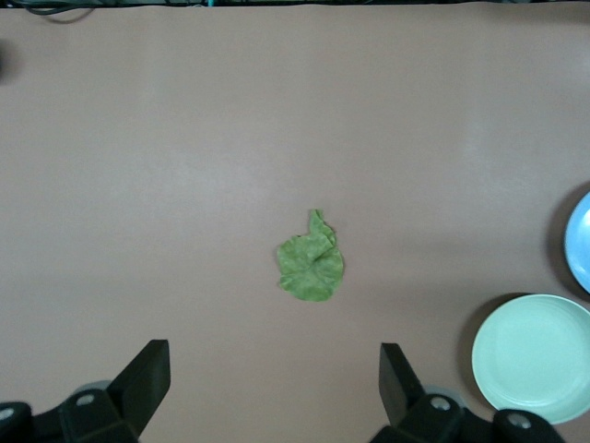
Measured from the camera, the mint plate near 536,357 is 54.7 centimeters away.
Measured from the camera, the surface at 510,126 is 54.6 centimeters away.
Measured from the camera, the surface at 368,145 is 56.1 centimeters away.
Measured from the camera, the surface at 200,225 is 58.5 centimeters away.
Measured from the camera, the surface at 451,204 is 55.6 centimeters away.
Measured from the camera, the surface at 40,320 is 61.0 centimeters away.
